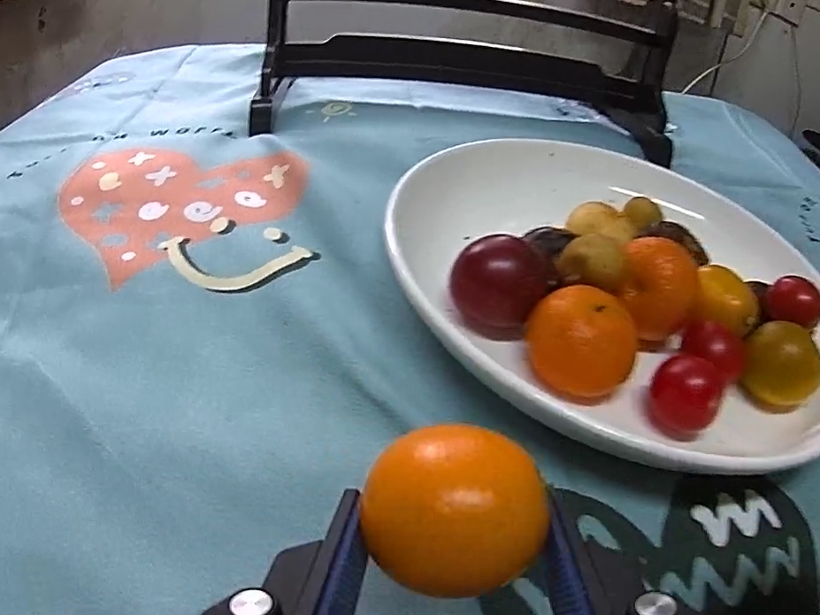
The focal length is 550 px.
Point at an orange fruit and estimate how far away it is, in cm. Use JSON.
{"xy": [453, 515], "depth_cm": 9.7}
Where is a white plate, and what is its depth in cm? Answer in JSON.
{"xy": [468, 192], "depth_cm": 29.8}
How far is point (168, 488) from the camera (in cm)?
16.0
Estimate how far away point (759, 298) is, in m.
0.242
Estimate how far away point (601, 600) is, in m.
0.081
